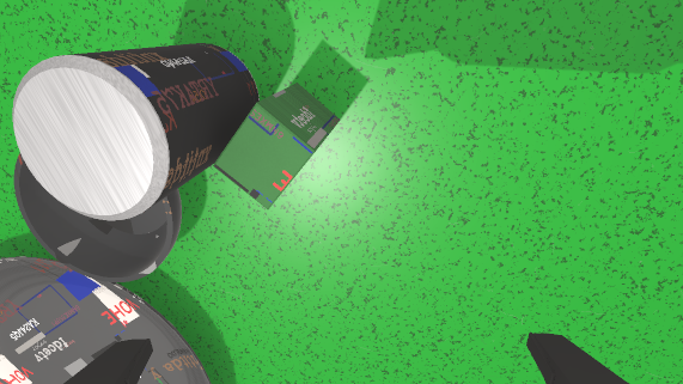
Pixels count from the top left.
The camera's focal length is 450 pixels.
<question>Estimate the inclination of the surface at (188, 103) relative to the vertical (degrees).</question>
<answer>0</answer>
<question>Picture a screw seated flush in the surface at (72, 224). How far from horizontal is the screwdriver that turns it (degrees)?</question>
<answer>28</answer>
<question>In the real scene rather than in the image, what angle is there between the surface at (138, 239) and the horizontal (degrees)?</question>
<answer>48</answer>
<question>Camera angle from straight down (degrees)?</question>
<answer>21</answer>
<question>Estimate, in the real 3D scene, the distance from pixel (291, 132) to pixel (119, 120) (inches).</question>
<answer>2.8</answer>
